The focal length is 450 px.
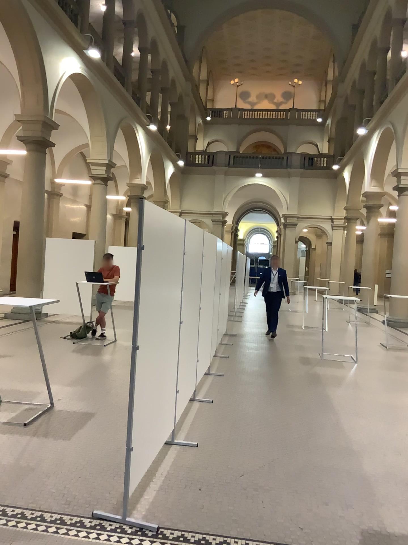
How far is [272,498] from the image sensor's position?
3.06m

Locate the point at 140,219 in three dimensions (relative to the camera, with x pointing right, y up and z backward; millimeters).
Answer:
(-392, 294, -2807)

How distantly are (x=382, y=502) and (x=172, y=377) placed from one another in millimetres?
1788

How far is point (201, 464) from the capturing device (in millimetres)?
3484

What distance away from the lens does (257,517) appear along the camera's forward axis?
2822mm

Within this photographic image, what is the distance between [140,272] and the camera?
2863 millimetres

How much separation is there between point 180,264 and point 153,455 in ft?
5.03

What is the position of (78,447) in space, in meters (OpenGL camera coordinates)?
(-1.02, -1.47, -3.68)

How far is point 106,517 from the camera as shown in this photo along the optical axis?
2.67 metres

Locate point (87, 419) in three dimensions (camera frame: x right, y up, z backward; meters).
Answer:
(-1.10, -1.45, -4.29)

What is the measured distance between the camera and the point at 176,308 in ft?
12.5

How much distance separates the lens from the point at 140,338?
2949mm

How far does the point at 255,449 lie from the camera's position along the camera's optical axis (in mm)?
3812

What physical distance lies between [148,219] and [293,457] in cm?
231

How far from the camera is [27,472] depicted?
320 centimetres
